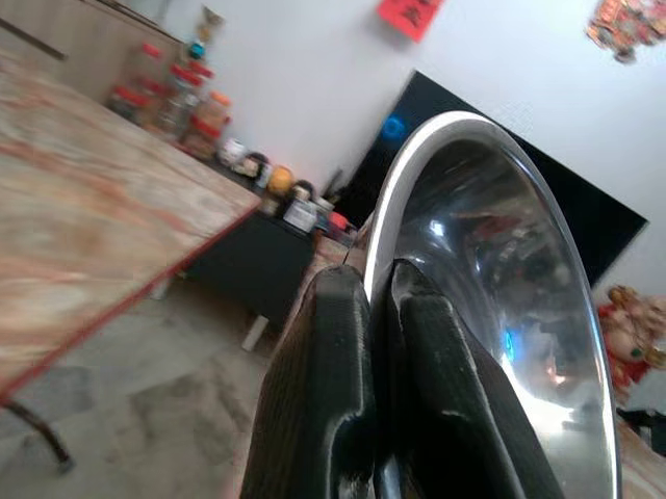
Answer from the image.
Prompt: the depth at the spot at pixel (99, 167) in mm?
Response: 567 millimeters

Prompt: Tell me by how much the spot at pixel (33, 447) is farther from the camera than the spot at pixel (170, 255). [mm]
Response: 450 millimeters

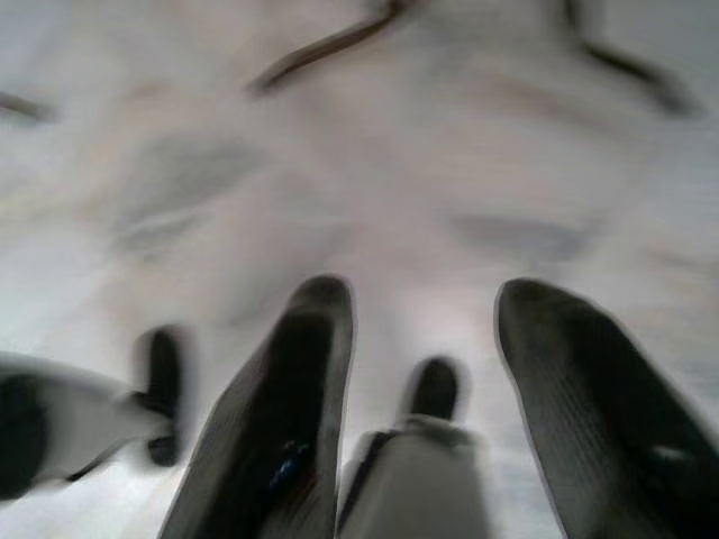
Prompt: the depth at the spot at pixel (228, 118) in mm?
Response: 724 millimeters

